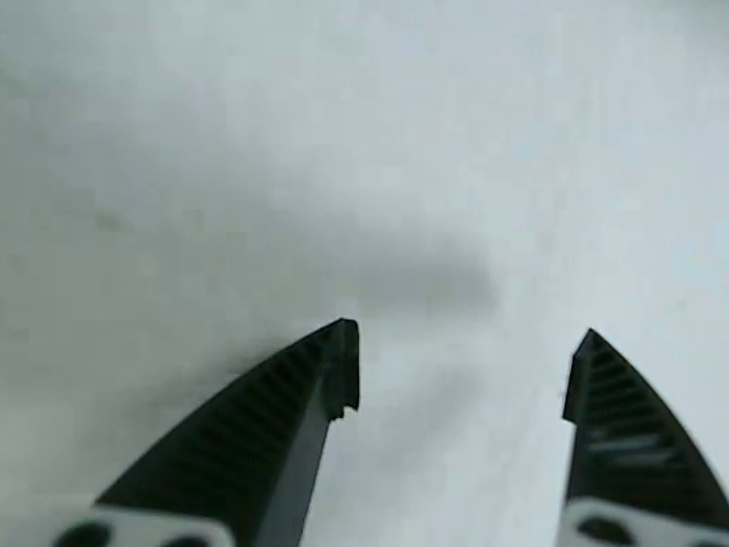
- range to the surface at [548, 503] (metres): 0.153
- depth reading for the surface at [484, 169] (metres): 0.143
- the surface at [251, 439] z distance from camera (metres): 0.096
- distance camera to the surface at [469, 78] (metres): 0.140
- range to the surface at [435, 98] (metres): 0.139
